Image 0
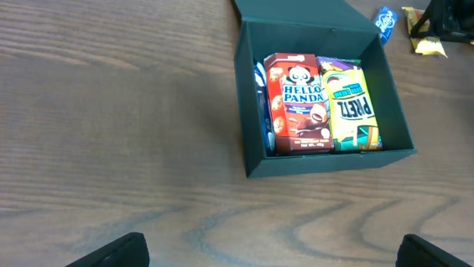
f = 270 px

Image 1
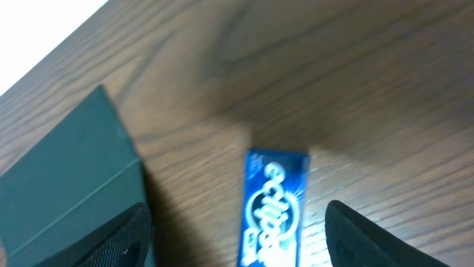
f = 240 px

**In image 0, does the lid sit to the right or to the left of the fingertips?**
right

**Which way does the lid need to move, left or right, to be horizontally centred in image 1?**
right

